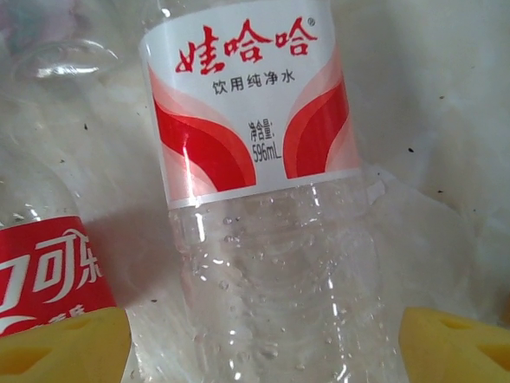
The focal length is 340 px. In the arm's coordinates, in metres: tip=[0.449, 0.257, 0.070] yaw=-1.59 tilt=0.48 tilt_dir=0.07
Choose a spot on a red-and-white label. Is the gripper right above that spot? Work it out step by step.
Red-and-white label: at (44, 278)
Going straight down, the gripper lands at: (270, 280)
Gap right in the image ≈ -0.068 m
Gap up in the image ≈ 0.010 m
Image right, in the arm's axes = (cos(yaw), sin(yaw)) = (cos(-1.59), sin(-1.59)) = (-0.019, -1.000)
Image up, in the arm's axes = (-sin(yaw), cos(yaw)) = (1.000, -0.019)
Move = gap right × image right + gap up × image up = -0.068 × (-0.019, -1.000) + 0.010 × (1.000, -0.019) = (0.011, 0.068) m
Goal = tip + move = (0.449, 0.257) + (0.011, 0.068) = (0.460, 0.325) m
Length of the move = √(0.011² + 0.068²) = 0.069 m
Lined up (within 0.02 m)? 0.069 ≥ 0.02, so no
